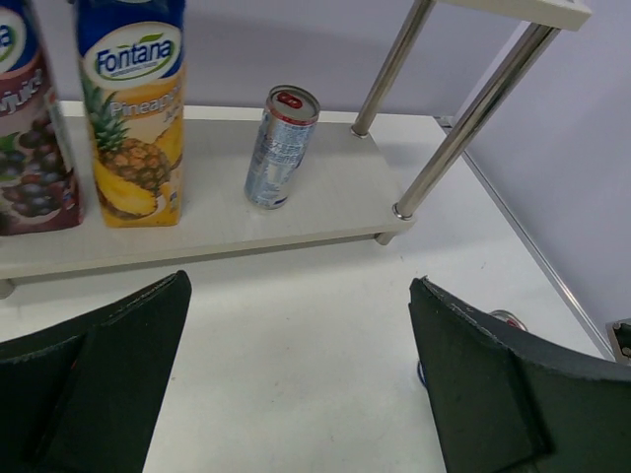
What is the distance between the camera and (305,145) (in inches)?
15.44

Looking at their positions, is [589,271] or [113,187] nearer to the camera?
[113,187]

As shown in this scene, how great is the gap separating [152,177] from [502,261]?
0.55 meters

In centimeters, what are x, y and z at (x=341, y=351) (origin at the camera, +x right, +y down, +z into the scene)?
(3.2, 13.1, 45.2)

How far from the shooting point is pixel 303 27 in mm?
569

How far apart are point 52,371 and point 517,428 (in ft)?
0.29

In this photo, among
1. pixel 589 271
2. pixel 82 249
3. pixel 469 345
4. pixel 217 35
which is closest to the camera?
pixel 469 345

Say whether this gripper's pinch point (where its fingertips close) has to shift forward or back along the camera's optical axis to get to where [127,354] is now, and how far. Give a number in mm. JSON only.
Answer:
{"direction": "back", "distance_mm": 48}

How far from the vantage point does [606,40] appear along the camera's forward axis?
1.979 ft

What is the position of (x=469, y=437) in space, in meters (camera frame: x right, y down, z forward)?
(0.038, 0.048, 0.093)

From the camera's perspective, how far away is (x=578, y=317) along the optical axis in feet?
2.04

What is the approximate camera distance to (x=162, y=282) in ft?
0.43

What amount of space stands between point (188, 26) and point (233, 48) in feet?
0.23

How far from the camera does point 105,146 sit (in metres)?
0.29

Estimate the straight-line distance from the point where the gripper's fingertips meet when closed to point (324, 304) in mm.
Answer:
338

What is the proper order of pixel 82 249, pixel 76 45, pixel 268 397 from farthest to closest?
1. pixel 268 397
2. pixel 82 249
3. pixel 76 45

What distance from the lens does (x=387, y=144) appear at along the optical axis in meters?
0.72

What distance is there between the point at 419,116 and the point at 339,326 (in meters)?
0.54

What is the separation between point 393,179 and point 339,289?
0.18 meters

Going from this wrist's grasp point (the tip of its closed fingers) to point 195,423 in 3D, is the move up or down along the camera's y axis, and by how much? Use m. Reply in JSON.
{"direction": "down", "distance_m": 0.157}

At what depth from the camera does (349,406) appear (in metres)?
0.42

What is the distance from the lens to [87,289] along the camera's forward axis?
1.312 ft

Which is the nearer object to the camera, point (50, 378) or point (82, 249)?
point (50, 378)

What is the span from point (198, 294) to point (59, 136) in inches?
8.35

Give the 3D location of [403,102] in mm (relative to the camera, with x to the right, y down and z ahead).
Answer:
(184, -279, 788)

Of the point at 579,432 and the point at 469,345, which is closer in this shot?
the point at 579,432

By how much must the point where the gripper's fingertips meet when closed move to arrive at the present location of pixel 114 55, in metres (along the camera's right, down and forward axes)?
(-0.119, -0.133, 0.090)
